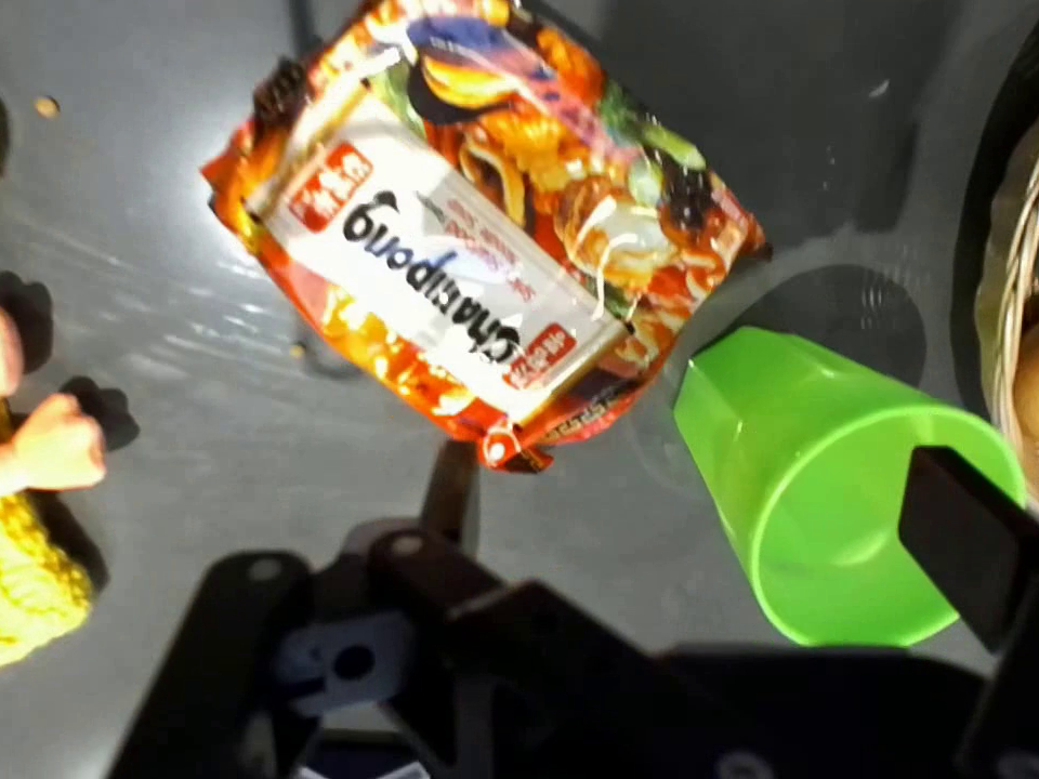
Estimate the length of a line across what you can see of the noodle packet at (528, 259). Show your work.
Real span ≈ 15.2 cm
Edge pixels: (307, 66), (656, 371)
Apparent span = √((656 - 307)² + (371 - 66)²) = 463 px
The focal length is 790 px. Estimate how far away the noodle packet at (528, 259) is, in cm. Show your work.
Depth = focal length · real span / apparent span = 790 · 15.2 / 463 = 25.9 cm
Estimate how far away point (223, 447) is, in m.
0.313
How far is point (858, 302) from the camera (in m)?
0.334
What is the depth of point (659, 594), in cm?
37.5
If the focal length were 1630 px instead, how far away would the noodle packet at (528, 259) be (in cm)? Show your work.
Depth = focal length · real span / apparent span = 1630 · 15.2 / 463 = 53.5 cm
